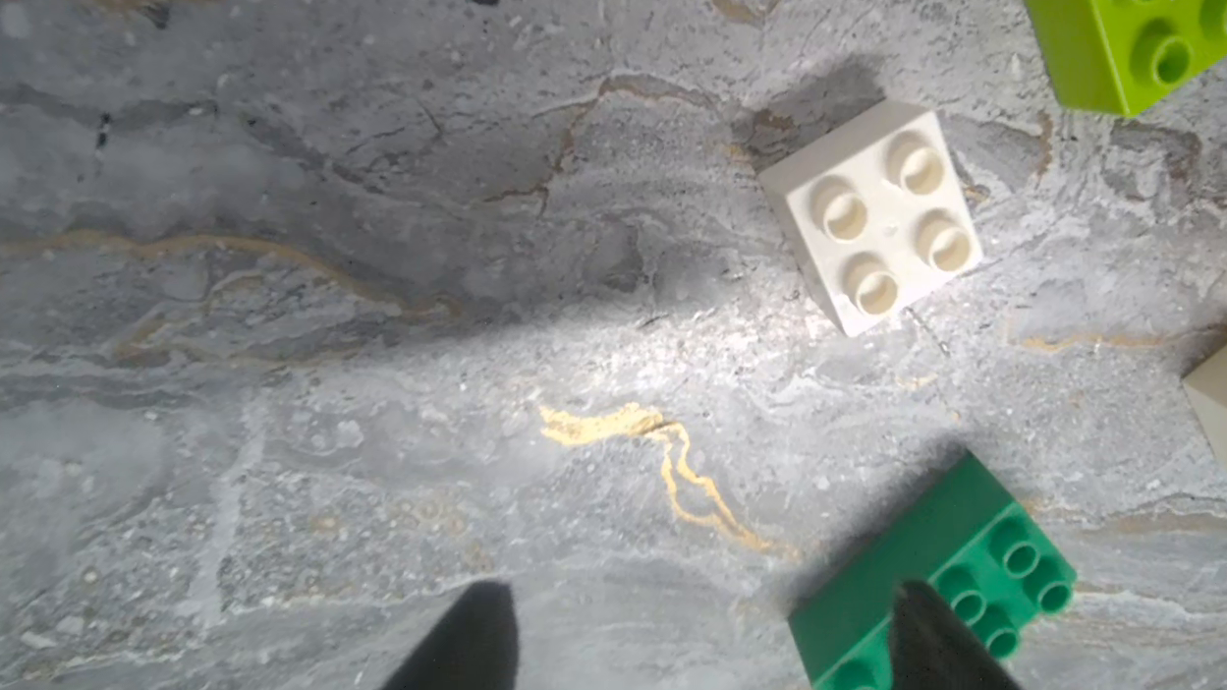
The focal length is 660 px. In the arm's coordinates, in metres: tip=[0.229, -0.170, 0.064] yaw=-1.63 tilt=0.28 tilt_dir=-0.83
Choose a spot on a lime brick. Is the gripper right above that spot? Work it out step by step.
Lime brick: pixel (1145, 3)
Spot straight below the gripper: (655, 421)
Gap right in the picture ≈ 0.088 m
Gap up in the picture ≈ 0.082 m
Picture right, in the arm's axes = (cos(yaw), sin(yaw)) = (cos(-1.63), sin(-1.63)) = (-0.059, -0.998)
Picture up, in the arm's axes = (-sin(yaw), cos(yaw)) = (0.998, -0.059)
Move = gap right · picture right + gap up · picture up = 0.088 · (-0.059, -0.998) + 0.082 · (0.998, -0.059) = (0.077, -0.093) m
Target = tip + move = (0.229, -0.170) + (0.077, -0.093) = (0.306, -0.263) m
Distance to move = √(0.077² + (-0.093)²) = 0.121 m
Lined up (within 0.02 m)? 0.121 ≥ 0.02, so no
